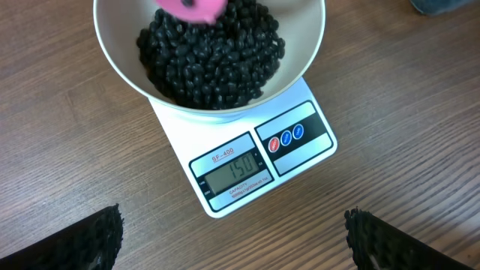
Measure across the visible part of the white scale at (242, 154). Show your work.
True size ≈ 15.2 cm
Edge pixels: (180, 162), (313, 95)
Size in pixels = sqrt((313 - 180)^2 + (162 - 95)^2) = 149 px
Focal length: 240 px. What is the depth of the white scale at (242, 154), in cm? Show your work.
Depth = focal length * true size / size in pixels = 240 * 15.2 / 149 = 24.5 cm
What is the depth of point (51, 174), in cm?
24.5
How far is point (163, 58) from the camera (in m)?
0.214
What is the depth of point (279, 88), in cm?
19.8
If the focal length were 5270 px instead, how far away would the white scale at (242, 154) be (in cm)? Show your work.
Depth = focal length * true size / size in pixels = 5270 * 15.2 / 149 = 537.6 cm
